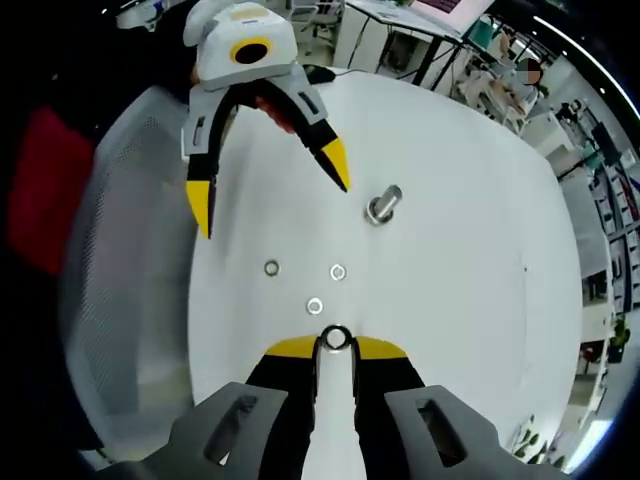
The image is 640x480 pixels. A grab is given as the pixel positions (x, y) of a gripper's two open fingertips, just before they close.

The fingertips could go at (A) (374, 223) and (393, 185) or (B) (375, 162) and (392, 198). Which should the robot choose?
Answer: A

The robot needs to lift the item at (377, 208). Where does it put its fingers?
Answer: [[377, 194], [395, 214]]

